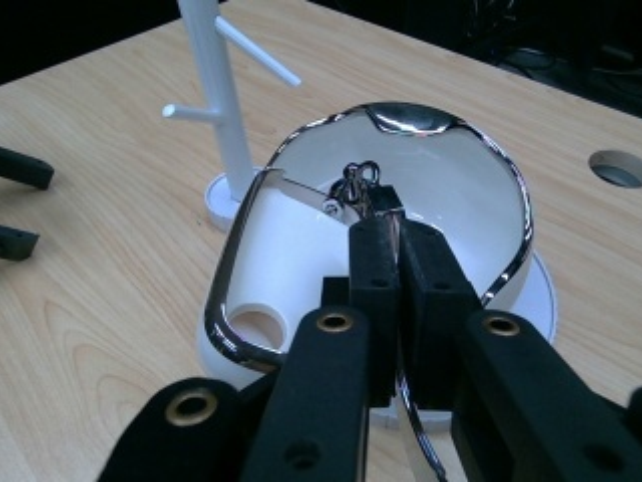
what's the gap in depth from pixel (552, 306) to pixel (163, 211) Answer: The depth offset of pixel (163, 211) relative to pixel (552, 306) is 97 millimetres.
How far from pixel (163, 211) is pixel (43, 191)? Answer: Going straight from pixel (43, 191) to pixel (163, 211) covers 109 millimetres.
How far does the camera sit from pixel (466, 173)? Answer: The range from the camera to pixel (466, 173) is 218 millimetres.
Along the viewing direction, how far away is pixel (61, 250)? Answer: The image puts pixel (61, 250) at a depth of 324 millimetres.
